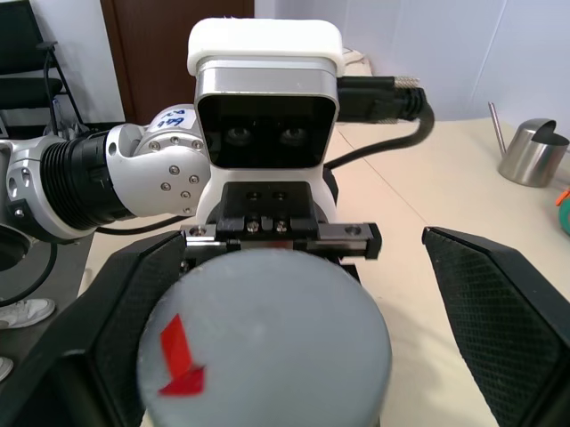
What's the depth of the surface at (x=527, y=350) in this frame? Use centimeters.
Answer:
6 centimeters
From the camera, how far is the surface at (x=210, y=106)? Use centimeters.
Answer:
10 centimeters
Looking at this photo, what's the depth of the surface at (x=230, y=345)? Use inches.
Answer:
3 inches
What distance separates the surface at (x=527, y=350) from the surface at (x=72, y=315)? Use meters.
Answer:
0.08 meters
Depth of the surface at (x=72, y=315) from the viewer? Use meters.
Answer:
0.06 meters
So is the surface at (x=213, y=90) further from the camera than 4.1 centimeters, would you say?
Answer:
Yes
